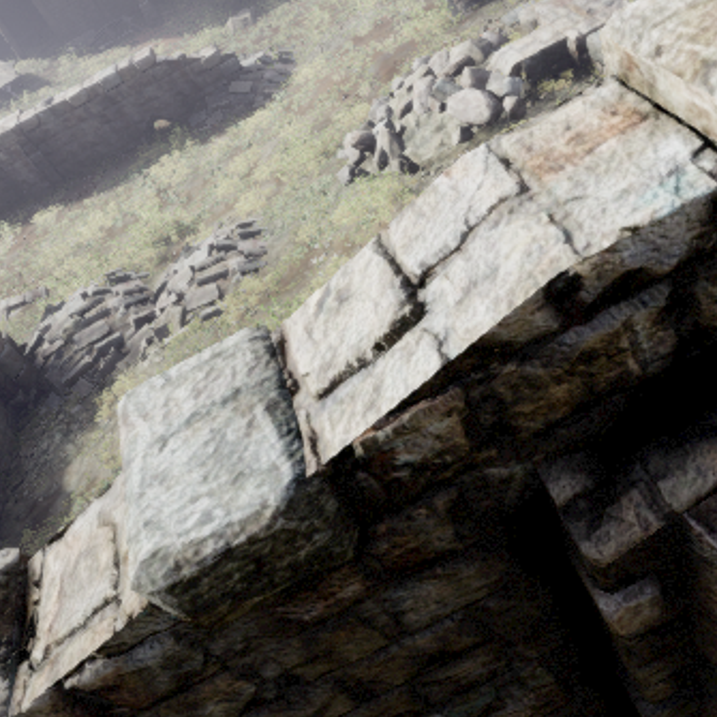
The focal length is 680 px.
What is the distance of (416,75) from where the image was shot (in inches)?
544

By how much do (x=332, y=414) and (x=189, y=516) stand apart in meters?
0.54

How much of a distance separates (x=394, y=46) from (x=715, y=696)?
56.5 ft

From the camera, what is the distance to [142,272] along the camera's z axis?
1627 cm

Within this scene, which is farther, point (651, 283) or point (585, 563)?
point (585, 563)

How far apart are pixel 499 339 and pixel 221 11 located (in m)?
30.7

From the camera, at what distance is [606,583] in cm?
265

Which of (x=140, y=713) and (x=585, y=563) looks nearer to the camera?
(x=585, y=563)

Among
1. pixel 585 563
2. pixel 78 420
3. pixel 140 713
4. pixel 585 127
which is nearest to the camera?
pixel 585 127

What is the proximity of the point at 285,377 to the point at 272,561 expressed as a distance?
22.8 inches

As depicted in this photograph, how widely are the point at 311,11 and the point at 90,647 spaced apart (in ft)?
81.2

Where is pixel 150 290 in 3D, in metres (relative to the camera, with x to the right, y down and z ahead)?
(-4.92, -1.66, 15.84)

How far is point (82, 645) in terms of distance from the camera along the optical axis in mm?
2561

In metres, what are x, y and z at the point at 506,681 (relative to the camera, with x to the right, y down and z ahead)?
(0.75, 1.63, 4.00)

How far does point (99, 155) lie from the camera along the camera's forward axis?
21.4m

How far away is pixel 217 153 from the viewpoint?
19.3 metres

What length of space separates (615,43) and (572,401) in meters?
1.15

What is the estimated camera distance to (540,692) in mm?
4303

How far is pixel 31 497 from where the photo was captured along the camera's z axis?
12843 millimetres

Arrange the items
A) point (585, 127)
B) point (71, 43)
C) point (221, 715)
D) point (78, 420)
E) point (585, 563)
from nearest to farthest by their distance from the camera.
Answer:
point (585, 127)
point (585, 563)
point (221, 715)
point (78, 420)
point (71, 43)

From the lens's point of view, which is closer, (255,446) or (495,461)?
(255,446)

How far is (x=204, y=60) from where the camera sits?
2015 centimetres

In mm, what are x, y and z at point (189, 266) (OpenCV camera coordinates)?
(-3679, -2027, 14488)
